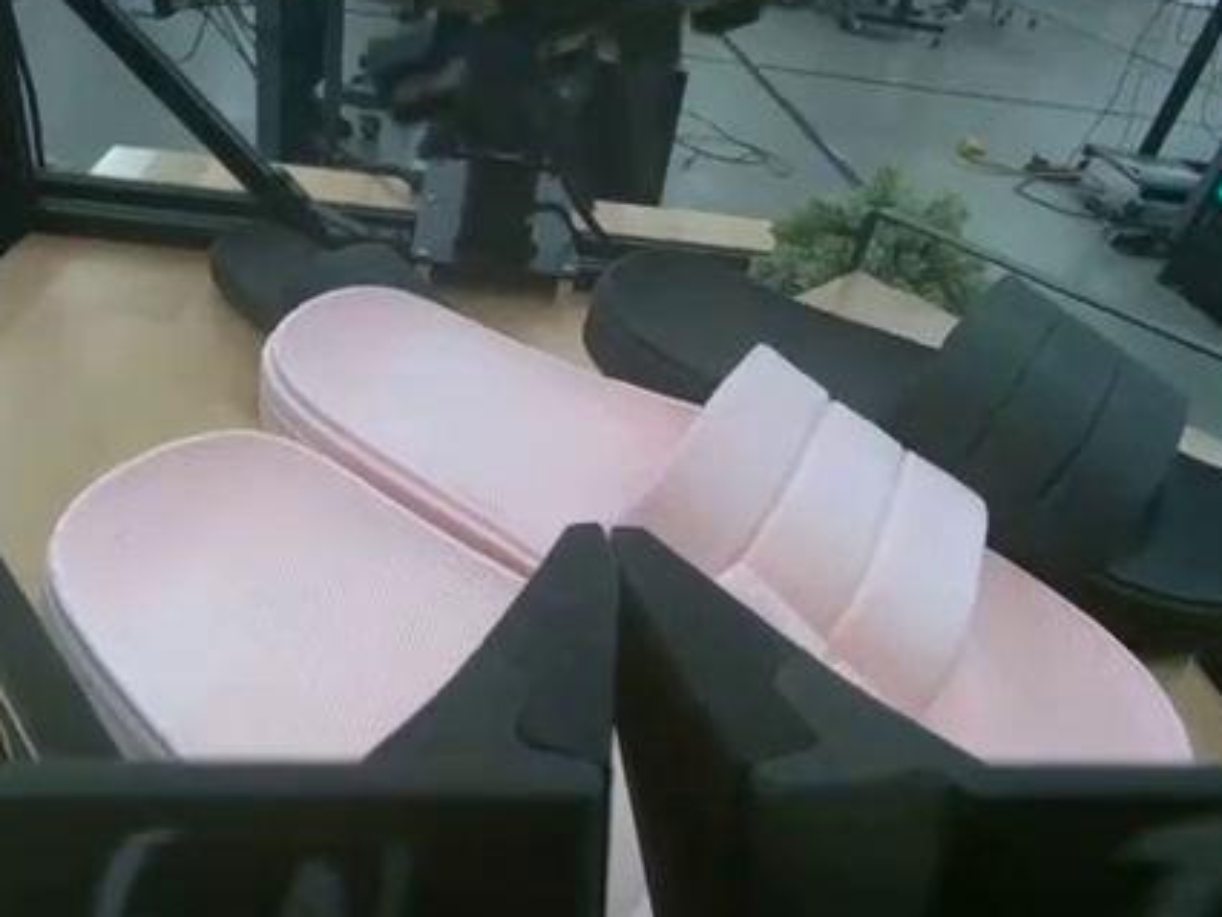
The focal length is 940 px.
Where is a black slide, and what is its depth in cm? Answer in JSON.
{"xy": [277, 271], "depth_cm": 63.1}
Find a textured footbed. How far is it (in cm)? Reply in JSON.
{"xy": [518, 447], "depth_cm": 23.2}
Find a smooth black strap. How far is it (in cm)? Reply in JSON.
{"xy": [1036, 412], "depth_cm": 26.1}
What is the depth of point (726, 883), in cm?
6.5
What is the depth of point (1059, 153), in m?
3.91
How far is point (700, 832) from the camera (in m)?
0.07
